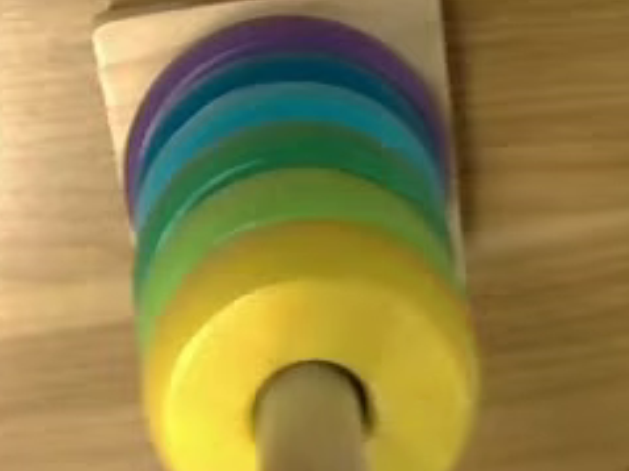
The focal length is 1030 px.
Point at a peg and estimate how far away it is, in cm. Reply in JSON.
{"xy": [309, 440], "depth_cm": 13.0}
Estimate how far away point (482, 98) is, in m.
0.279
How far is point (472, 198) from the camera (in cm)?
28.8
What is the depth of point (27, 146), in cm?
27.1
